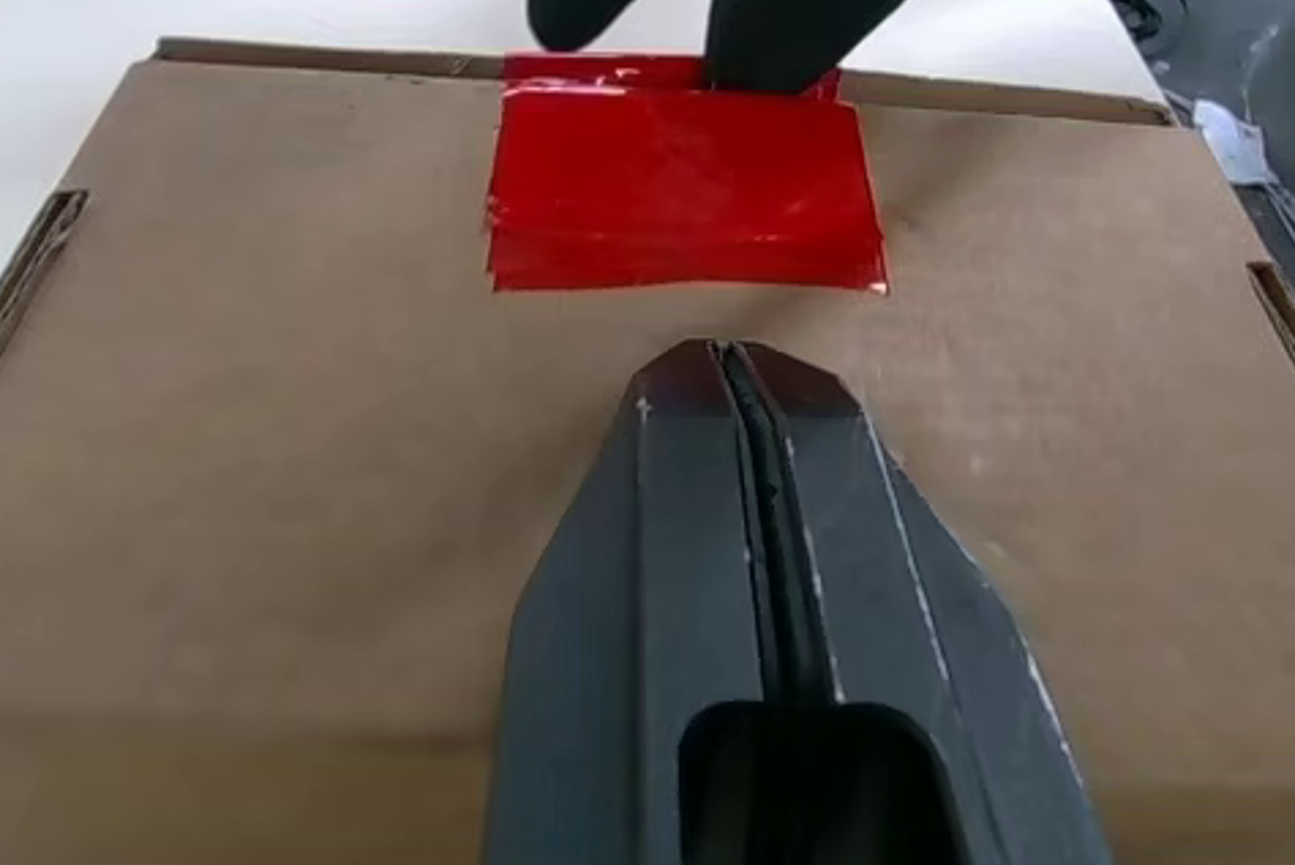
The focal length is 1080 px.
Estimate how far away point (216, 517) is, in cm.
9.4
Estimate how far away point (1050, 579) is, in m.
0.094
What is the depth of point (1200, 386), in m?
0.112
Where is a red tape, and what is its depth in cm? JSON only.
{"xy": [636, 178], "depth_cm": 12.6}
